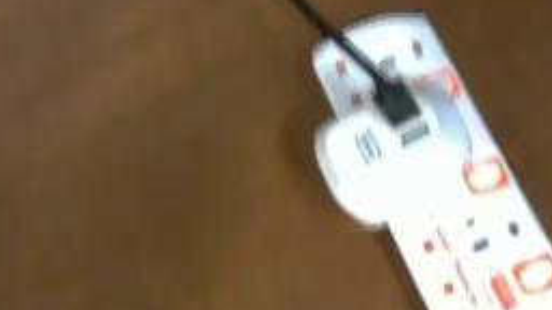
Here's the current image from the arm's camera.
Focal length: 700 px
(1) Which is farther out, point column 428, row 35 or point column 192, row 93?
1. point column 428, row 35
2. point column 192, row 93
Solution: 2
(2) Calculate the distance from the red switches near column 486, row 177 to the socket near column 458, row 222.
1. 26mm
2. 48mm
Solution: 1
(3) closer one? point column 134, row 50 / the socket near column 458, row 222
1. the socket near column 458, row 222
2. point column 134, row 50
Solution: 1
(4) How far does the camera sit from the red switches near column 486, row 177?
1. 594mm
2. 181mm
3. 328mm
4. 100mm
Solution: 3
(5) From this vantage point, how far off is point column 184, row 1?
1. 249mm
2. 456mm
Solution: 2
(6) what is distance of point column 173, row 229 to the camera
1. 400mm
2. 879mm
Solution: 1
